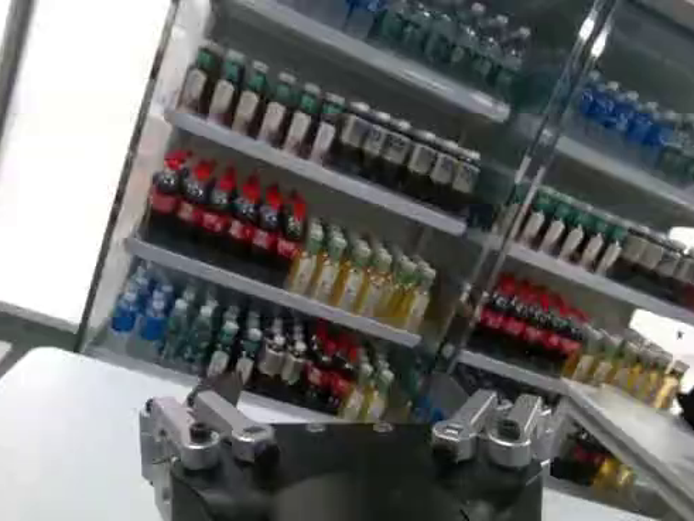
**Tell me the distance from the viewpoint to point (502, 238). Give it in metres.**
1.264 m.

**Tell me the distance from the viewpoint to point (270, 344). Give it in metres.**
1.345 m.

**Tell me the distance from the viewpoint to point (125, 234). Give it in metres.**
1.186 m.

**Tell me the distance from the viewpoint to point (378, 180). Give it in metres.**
1.367 m.

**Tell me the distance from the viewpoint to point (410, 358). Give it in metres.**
1.462 m.

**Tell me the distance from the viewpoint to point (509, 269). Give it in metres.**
1.743 m.

